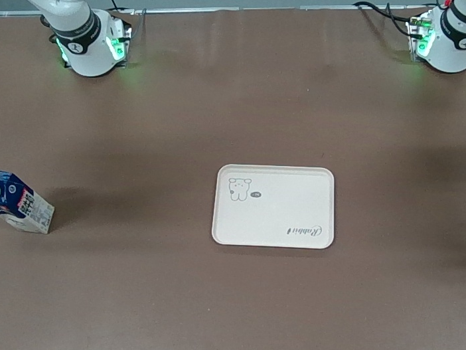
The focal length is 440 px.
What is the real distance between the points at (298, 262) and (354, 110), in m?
0.466
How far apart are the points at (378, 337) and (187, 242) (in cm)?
51.3
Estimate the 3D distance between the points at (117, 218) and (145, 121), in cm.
29.4
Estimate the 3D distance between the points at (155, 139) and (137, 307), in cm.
45.7
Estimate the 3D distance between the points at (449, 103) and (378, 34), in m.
0.303
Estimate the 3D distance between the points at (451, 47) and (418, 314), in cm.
71.8
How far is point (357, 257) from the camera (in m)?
1.082
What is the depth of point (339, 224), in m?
1.111
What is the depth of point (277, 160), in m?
1.183
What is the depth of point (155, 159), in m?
1.189
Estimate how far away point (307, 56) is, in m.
1.284
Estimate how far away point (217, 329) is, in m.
1.028
